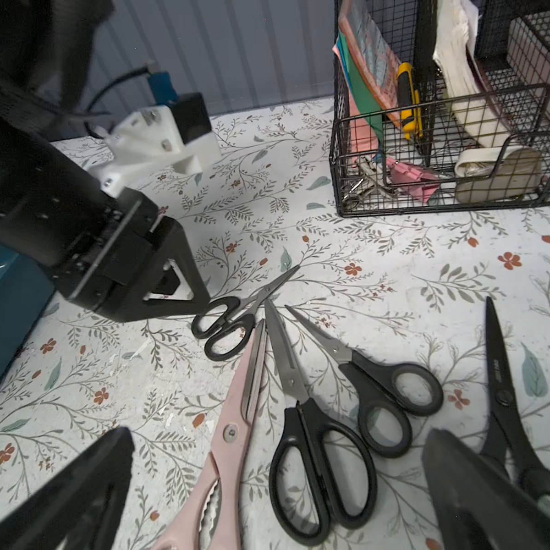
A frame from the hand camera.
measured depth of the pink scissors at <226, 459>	21.9 cm
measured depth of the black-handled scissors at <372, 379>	22.8 cm
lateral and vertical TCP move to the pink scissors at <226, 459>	4.0 cm left, then 12.3 cm down
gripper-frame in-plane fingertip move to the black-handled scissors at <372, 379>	6.6 cm right, then 8.2 cm down
